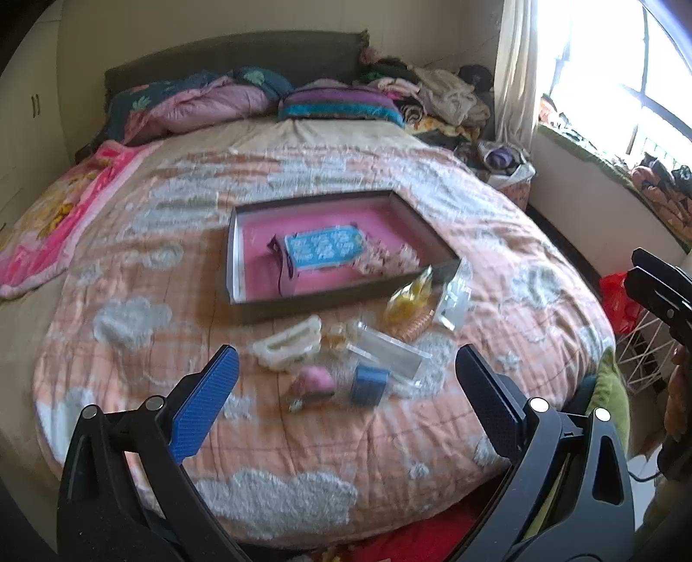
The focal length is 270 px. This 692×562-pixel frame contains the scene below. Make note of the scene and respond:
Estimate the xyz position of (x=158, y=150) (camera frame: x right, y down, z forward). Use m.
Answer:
(-0.790, -0.531, 0.832)

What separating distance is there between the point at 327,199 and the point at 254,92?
1.049 meters

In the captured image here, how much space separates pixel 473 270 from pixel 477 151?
1442 mm

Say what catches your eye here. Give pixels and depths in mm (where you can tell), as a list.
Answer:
- blue card (324,249): 393 mm
- pale floral scrunchie (388,259): 345 mm
- small blue box (367,382): 223 mm
- pink blanket (55,206)
- peach quilt (216,303): 306 mm

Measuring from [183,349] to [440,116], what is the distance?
1892 millimetres

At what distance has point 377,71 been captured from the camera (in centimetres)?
144.8

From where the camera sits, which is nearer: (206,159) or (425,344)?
(425,344)

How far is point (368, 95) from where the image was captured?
1.111m

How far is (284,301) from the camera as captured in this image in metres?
0.282

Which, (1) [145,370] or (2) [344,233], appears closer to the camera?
(1) [145,370]

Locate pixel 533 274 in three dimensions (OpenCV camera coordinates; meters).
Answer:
(0.344, -0.002, 0.400)

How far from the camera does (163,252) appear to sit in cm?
36.4

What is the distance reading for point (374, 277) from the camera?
0.325 meters

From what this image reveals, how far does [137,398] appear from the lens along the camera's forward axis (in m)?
0.205

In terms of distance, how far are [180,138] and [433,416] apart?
1.364 metres

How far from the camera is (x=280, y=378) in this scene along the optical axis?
252 mm

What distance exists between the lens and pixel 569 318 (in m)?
0.335

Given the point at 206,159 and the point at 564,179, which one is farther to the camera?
the point at 564,179
